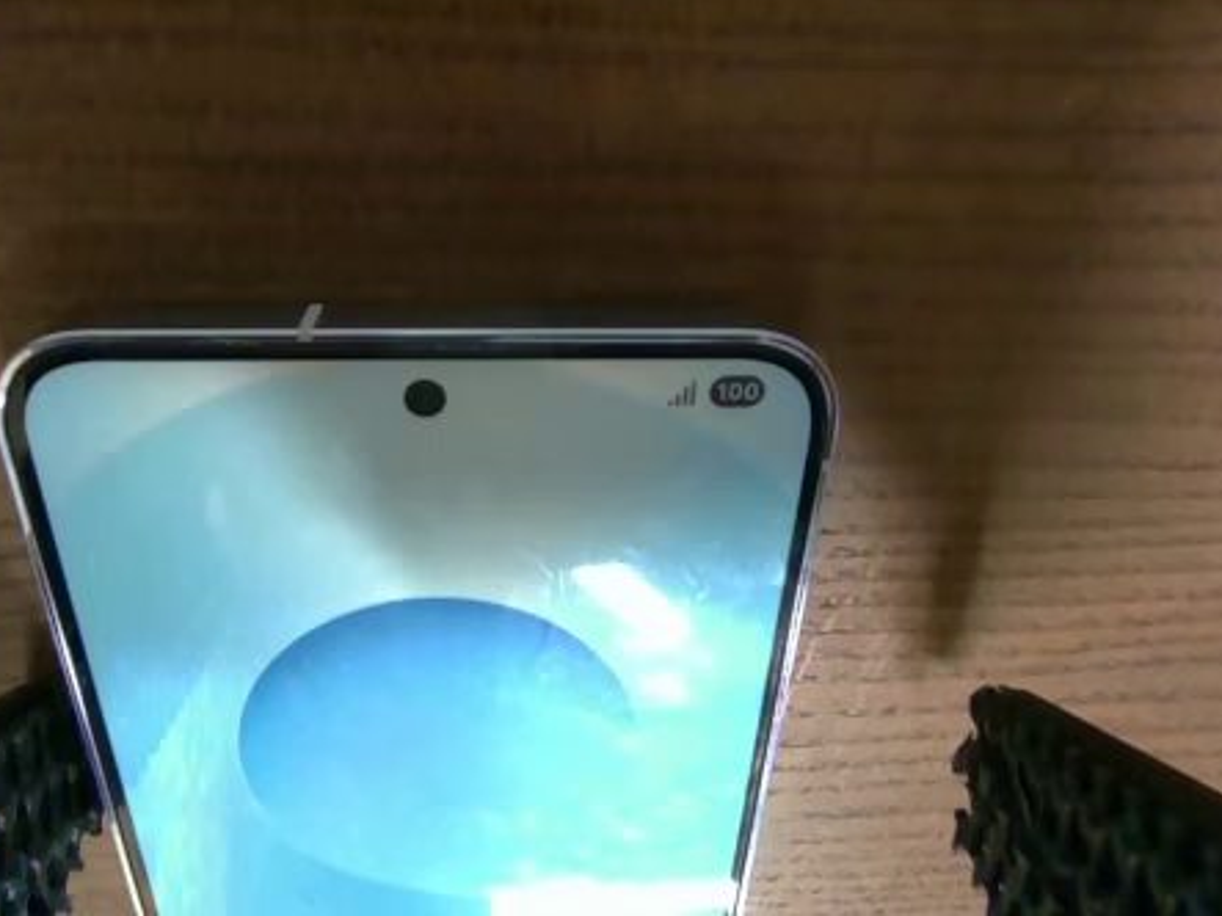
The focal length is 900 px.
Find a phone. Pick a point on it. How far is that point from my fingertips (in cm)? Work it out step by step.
Where the fingertips would meet: at (533, 739), depth ≈ 9.5 cm
Phone: at (420, 547), depth ≈ 8.0 cm
Forward = object depth - fingertip depth = 8.0 - 9.5 = -1.5 cm
Right of the fingertips ≈ -1.0 cm
Down from the fingertips ≈ -2.3 cm
Total distance = sqrt(forward^2 + right^2 + down^2) = sqrt((-1.5)^2 + (-1.0)^2 + (-2.3)^2) = 2.9 cm
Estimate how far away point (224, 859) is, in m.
0.10
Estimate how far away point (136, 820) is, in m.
0.09
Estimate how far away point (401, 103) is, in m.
0.07
